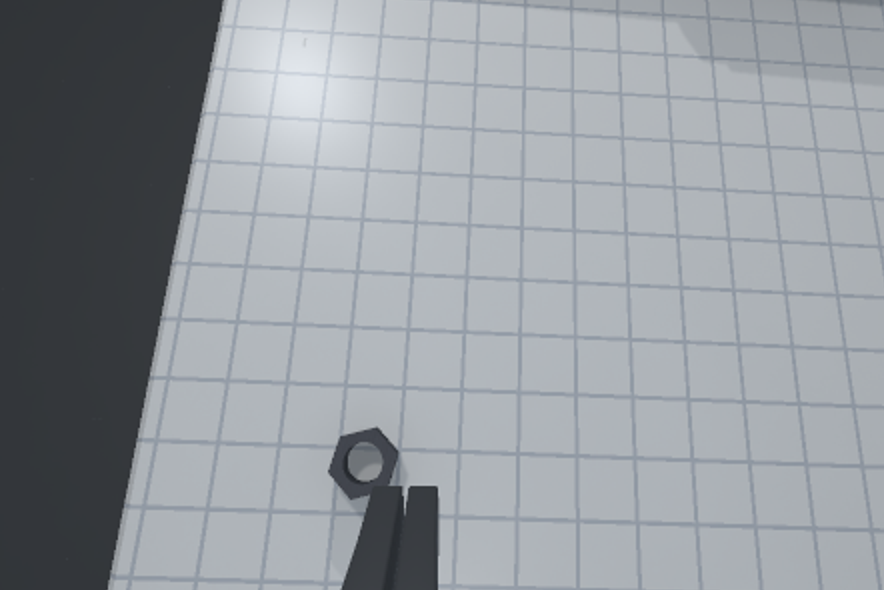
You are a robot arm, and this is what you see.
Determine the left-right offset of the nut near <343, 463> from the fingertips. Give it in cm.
Left 1.7 centimeters.
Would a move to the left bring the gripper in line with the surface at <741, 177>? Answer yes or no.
No.
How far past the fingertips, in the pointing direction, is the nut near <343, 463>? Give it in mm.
26 millimeters.
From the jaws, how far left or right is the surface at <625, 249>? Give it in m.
Right 0.049 meters.
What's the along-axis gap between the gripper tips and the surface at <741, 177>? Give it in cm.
7.7 centimeters.
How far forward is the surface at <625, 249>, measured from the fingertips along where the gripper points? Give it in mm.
63 millimeters.
